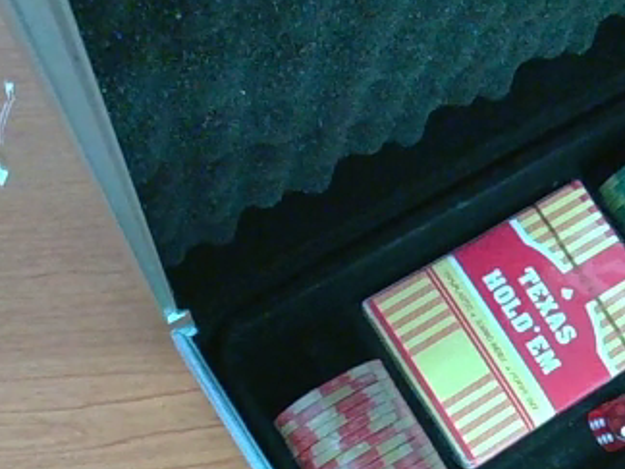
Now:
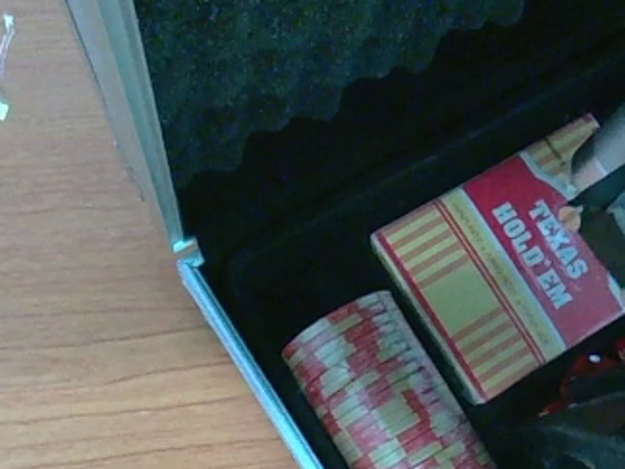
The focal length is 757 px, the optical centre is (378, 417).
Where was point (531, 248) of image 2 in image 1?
[520, 314]
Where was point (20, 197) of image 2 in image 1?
[18, 262]
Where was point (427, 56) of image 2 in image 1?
[417, 131]
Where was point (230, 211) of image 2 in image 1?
[224, 283]
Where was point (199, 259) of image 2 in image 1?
[192, 330]
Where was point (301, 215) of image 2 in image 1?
[294, 285]
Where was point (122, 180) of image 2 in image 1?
[119, 244]
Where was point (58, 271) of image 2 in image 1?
[55, 335]
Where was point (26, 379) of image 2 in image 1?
[22, 442]
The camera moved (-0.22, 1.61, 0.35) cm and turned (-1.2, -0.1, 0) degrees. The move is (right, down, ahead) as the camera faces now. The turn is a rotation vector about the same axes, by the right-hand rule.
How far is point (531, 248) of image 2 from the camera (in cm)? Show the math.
Same point in image 1: (520, 314)
Lens distortion: small
Corrected for the turn = (520, 314) rotated by (1.2, 0.1, 0) degrees = (522, 298)
Shift in y = 298 - 248 = 50 px
Pixels from centre = 298 - 417 = -119 px
Depth = (focal length * move down - pixels from centre * move ahead) / shift = (757 * 1.61 - (-119) * 0.35) / 50 = (1218.77 - (-41.65)) / 50 = 1260.42 / 50 = 25.2 cm
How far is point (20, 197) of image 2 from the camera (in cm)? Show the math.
Same point in image 1: (18, 262)
Lens distortion: small
Corrected for the turn = (18, 262) rotated by (1.2, 0.1, 0) degrees = (18, 246)
Shift in y = 246 - 197 = 49 px
Pixels from centre = 246 - 417 = -171 px
Depth = (focal length * move down - pixels from centre * move ahead) / shift = (757 * 1.61 - (-171) * 0.35) / 49 = (1218.77 - (-59.85)) / 49 = 1278.62 / 49 = 26.1 cm
